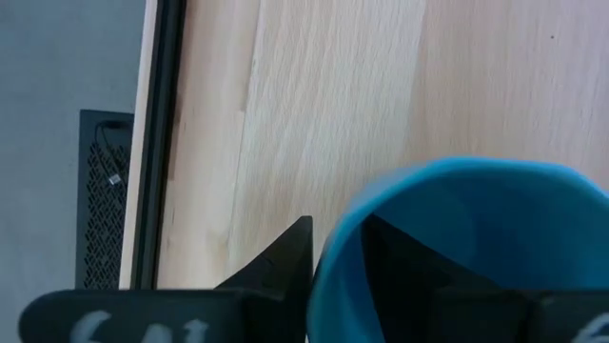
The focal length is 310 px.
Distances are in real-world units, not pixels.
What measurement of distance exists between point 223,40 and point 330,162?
0.22m

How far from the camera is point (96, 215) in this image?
25.48 inches

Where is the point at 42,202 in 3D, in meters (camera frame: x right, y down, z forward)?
(-1.120, 0.117, 1.288)

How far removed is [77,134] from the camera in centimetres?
124.7

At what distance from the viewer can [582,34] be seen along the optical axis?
155 millimetres

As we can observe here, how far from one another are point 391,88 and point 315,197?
7.3cm

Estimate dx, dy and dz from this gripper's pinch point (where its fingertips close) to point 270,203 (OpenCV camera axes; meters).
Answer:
(-0.031, -0.002, 0.069)

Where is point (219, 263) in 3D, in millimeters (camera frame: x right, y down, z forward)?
(-97, 97, 337)

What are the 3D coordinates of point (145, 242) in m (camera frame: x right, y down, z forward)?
(-0.177, 0.074, 0.334)

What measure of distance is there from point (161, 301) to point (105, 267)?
2.518ft

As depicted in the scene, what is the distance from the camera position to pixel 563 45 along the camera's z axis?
156mm

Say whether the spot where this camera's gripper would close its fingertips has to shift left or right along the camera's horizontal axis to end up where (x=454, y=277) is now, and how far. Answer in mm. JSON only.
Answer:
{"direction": "right", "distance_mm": 19}

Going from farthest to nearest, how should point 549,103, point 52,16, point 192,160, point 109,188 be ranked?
1. point 52,16
2. point 109,188
3. point 192,160
4. point 549,103

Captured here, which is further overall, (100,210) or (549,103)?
(100,210)

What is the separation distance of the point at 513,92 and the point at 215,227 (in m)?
0.29

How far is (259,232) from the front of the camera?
181 millimetres

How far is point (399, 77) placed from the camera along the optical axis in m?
0.17

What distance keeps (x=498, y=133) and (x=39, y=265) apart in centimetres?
175.0

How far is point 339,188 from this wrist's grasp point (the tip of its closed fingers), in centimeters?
6.6

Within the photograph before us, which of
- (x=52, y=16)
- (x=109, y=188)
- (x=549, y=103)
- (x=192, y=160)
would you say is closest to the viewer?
(x=549, y=103)

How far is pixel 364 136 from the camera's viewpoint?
170 mm

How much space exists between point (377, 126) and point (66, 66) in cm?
152.1

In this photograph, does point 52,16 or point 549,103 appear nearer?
point 549,103

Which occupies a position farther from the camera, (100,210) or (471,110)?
(100,210)

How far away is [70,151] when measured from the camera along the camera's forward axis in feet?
4.12

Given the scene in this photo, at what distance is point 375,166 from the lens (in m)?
0.17

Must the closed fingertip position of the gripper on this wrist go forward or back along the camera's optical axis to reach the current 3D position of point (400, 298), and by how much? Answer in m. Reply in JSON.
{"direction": "back", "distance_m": 0.037}
